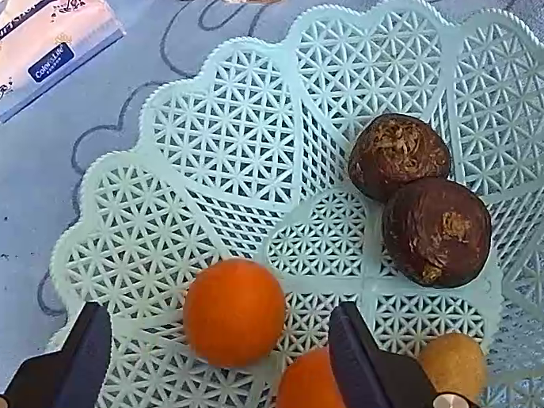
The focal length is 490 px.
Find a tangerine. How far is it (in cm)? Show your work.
Position in the image: (236, 310)
Edges: (233, 258), (233, 367)
Size in the image = 367 - 258 = 109 px
Physical size ~ 3.8 cm
Depth = focal length * physical size / size in the image = 490 * 3.8 / 109 = 17.1 cm
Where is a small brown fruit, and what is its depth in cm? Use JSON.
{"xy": [394, 153], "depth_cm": 18.1}
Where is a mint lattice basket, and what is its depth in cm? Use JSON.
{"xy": [236, 160], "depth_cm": 21.9}
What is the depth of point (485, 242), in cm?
15.1
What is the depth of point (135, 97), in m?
0.31
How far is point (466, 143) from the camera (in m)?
0.18
